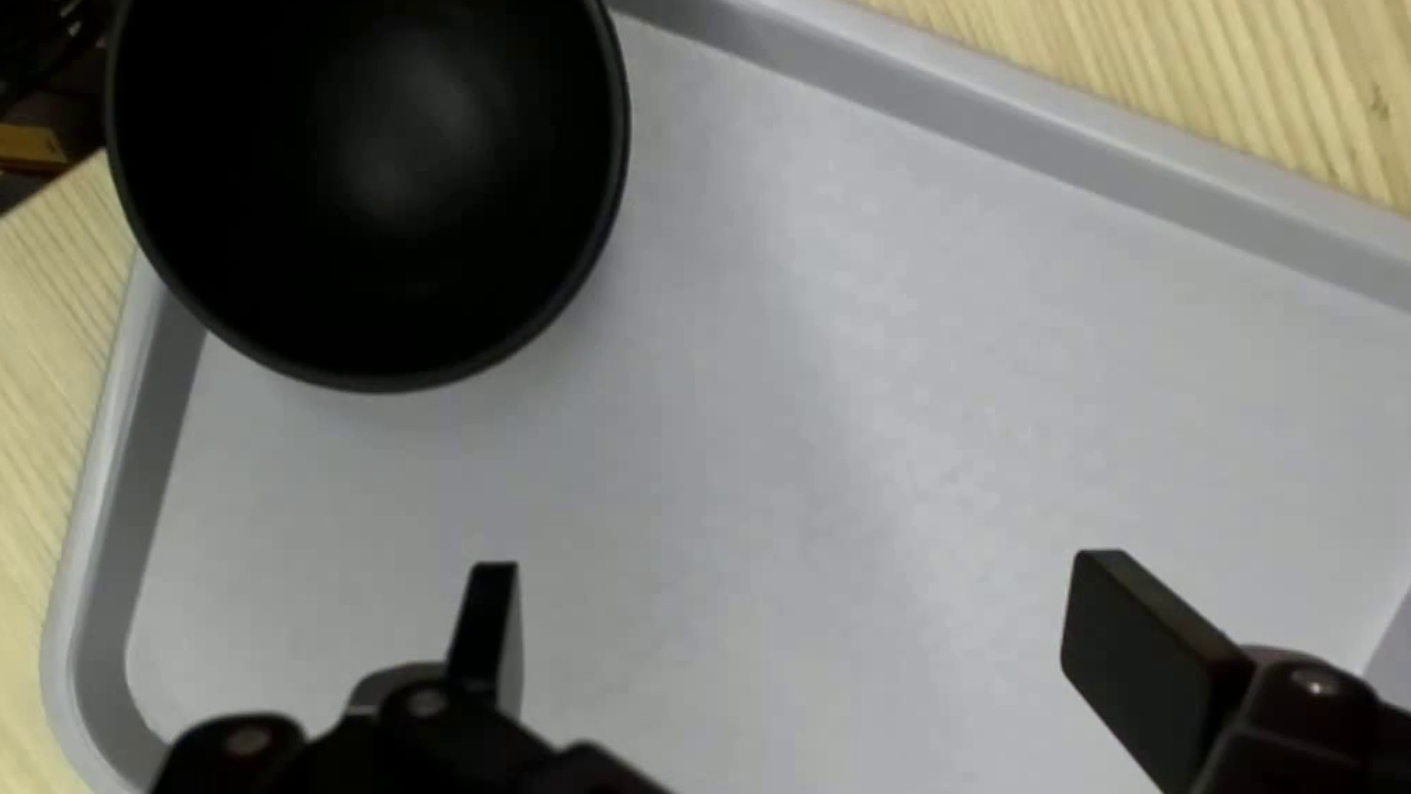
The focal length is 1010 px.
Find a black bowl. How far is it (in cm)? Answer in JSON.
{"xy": [373, 189], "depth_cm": 28.6}
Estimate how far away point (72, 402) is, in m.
0.318
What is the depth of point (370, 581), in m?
0.326
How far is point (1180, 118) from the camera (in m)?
0.290
